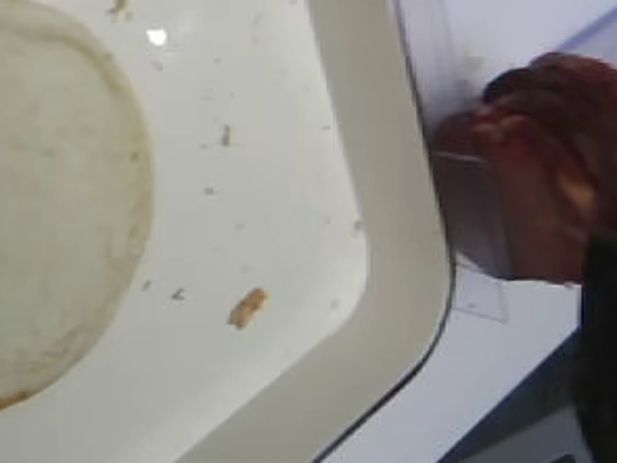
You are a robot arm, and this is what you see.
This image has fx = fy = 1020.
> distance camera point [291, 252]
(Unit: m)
0.295 m
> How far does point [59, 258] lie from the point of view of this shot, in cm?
24.2 cm
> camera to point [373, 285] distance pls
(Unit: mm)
317 mm
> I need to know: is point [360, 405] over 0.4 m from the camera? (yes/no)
no
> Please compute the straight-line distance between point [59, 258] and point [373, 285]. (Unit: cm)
10.8 cm
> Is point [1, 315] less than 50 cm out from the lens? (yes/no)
yes
